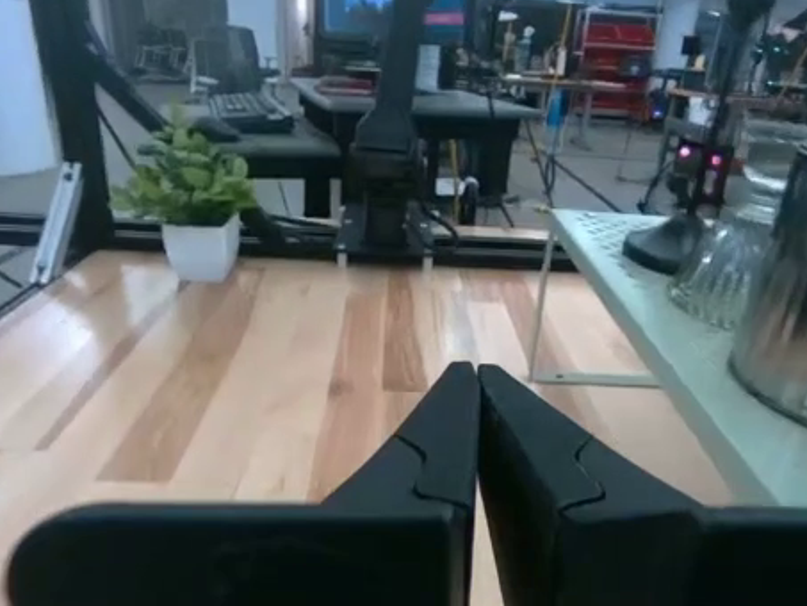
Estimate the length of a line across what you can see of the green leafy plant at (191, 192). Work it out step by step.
Physical size ≈ 11.8 cm
Edges: (140, 151), (227, 222)
Size in pixels = √((227 - 140)² + (222 - 151)²) = 112 px
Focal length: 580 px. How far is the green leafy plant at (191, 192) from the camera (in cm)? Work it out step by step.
Distance from the camera = focal length × physical size / size in pixels = 580 × 11.8 / 112 = 61.1 cm
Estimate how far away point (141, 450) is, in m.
0.389
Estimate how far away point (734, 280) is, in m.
0.274
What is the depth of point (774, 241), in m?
0.208
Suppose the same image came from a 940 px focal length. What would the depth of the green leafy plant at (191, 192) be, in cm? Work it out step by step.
Distance from the camera = focal length × physical size / size in pixels = 940 × 11.8 / 112 = 99.0 cm
